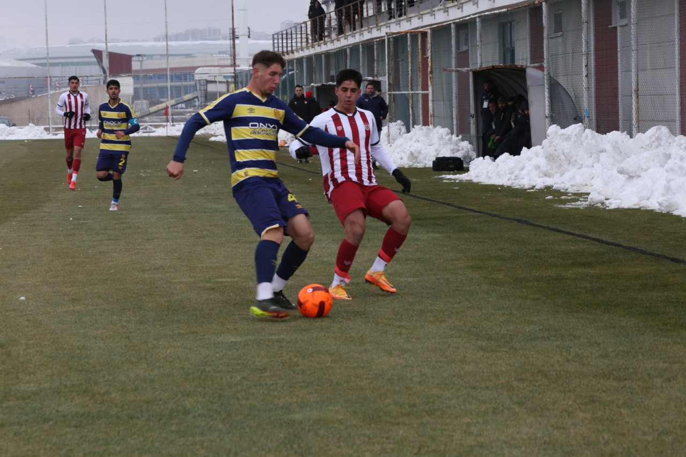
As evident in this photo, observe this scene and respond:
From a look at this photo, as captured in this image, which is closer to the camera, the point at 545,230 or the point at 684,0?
the point at 545,230

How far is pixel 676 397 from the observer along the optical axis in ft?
14.8

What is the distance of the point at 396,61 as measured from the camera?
3344cm

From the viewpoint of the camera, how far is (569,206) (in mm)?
13516

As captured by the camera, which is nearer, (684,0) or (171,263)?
(171,263)

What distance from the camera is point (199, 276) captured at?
847 cm

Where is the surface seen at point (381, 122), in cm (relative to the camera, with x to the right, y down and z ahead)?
(84, -231, 2108)

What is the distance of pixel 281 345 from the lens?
5.75 meters

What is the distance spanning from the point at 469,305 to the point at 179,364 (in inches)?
96.7

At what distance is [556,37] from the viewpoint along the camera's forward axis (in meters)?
20.0

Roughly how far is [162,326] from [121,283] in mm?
1929

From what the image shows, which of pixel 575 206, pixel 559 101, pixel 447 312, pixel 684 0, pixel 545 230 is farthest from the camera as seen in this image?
pixel 559 101

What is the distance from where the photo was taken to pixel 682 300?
6961 millimetres

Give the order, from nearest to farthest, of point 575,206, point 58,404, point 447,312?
point 58,404 → point 447,312 → point 575,206

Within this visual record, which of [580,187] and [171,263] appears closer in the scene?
[171,263]

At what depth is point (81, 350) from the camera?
5.66 metres

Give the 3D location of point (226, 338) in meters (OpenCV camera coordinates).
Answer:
(-0.72, 0.68, 5.95)

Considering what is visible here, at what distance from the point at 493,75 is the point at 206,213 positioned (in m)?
11.2

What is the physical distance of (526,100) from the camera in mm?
21406

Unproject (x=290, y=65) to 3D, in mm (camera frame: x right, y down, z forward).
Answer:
(-2763, -8615, 50844)

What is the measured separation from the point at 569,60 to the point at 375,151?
487 inches

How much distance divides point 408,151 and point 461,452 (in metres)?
20.3

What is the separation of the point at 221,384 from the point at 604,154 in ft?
38.9
